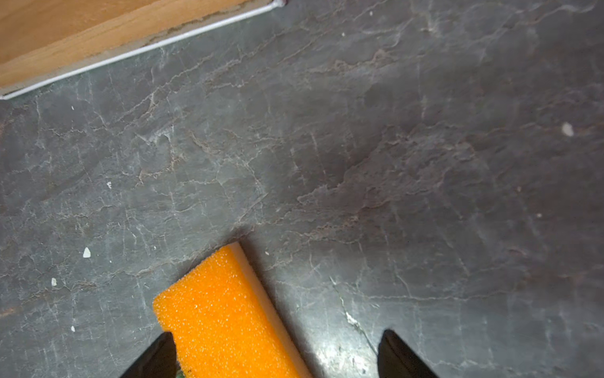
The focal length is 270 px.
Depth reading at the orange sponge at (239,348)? 0.152 metres or so.
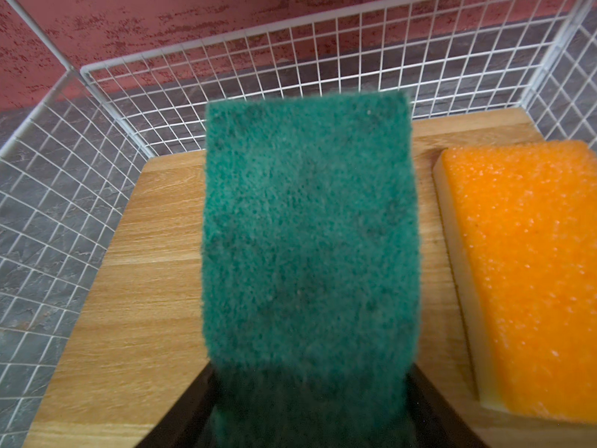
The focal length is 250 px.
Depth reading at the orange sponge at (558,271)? 0.099 metres or so.
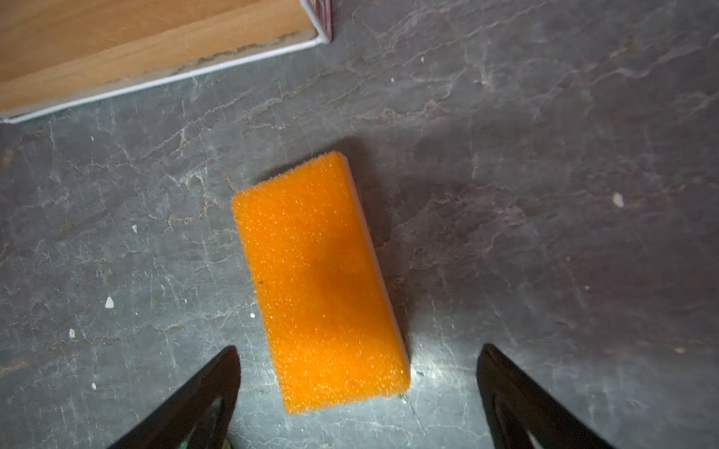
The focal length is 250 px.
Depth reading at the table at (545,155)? 0.123 metres or so.
